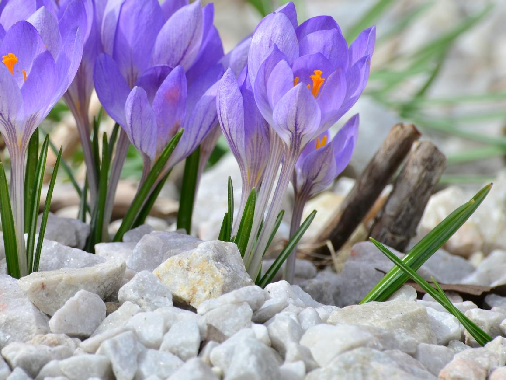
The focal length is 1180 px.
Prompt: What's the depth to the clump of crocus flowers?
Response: Approx. 40.0 cm

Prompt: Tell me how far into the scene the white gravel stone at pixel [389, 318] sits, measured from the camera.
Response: Approx. 40.4 cm

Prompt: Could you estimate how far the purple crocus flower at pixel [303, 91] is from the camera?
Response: Approx. 39.0 cm

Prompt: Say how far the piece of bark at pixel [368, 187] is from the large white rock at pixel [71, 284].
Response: Approx. 16.5 cm

